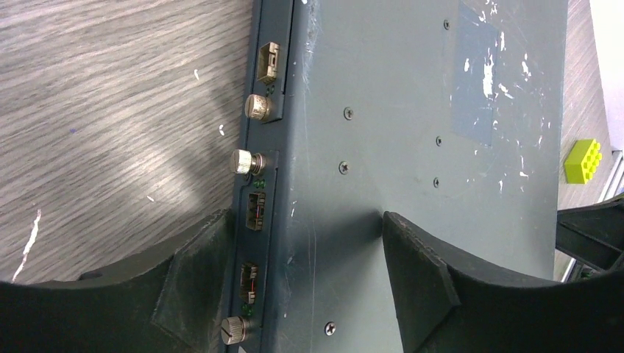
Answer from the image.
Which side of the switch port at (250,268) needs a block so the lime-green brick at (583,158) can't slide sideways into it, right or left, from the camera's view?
right

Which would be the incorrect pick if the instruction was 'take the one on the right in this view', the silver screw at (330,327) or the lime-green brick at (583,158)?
the silver screw

